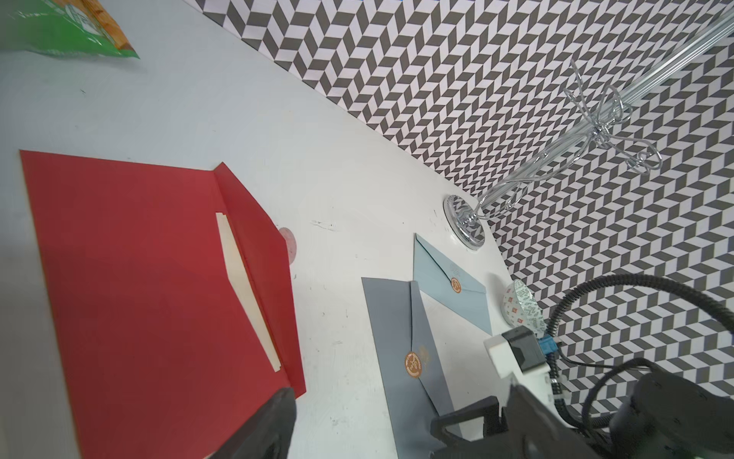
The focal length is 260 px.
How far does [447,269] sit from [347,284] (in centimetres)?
25.1

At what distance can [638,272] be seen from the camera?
599 millimetres

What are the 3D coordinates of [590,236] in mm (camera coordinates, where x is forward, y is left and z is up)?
(680, -531, 27)

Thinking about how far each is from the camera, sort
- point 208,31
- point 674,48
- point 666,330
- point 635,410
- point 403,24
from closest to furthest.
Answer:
1. point 635,410
2. point 208,31
3. point 403,24
4. point 666,330
5. point 674,48

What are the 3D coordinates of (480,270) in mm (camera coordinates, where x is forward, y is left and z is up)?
(618, -219, -53)

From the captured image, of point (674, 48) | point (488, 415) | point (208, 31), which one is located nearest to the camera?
point (488, 415)

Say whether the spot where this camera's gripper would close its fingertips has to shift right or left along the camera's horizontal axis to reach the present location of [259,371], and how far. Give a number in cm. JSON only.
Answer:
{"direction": "left", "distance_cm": 10.7}

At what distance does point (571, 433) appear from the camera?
2.71 inches

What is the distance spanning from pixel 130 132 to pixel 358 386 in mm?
312

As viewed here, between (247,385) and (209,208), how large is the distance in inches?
6.22

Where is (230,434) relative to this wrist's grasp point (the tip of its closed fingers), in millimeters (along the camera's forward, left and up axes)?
(87, 114, -75)

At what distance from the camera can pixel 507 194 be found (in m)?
0.86

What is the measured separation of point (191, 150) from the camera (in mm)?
266

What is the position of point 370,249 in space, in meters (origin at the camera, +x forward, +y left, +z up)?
(0.386, 0.027, -0.005)

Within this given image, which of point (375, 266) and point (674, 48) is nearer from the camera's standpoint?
point (375, 266)

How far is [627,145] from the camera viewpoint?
2.169 feet

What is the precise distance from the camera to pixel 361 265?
35.8 cm

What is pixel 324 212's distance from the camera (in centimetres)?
35.8

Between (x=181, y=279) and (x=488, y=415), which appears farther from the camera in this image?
(x=488, y=415)

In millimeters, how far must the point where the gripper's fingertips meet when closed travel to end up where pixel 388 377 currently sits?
224

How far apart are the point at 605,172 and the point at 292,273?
817 mm

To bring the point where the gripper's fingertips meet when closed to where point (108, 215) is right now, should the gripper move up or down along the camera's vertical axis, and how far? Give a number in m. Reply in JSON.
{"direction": "up", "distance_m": 0.073}

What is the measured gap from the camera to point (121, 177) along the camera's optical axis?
0.694 ft

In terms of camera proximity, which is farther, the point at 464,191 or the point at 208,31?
the point at 464,191

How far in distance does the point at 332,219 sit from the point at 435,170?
0.46 metres

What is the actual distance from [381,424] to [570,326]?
0.63 metres

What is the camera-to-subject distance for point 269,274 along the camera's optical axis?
0.747ft
